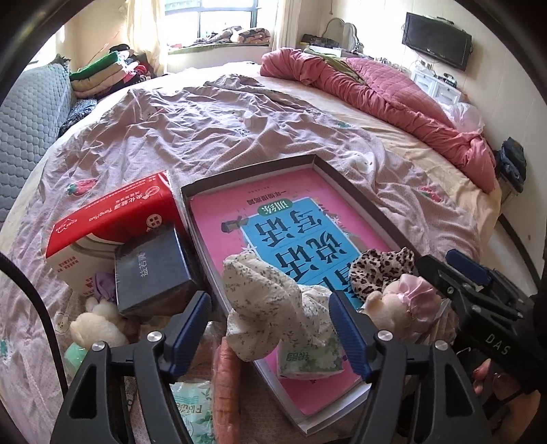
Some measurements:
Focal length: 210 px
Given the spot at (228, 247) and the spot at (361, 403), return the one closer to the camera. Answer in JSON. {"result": "spot at (361, 403)"}
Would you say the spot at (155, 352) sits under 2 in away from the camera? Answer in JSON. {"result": false}
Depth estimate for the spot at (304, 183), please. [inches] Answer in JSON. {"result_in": 12.5}
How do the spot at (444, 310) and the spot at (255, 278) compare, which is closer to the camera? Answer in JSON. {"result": "spot at (255, 278)"}
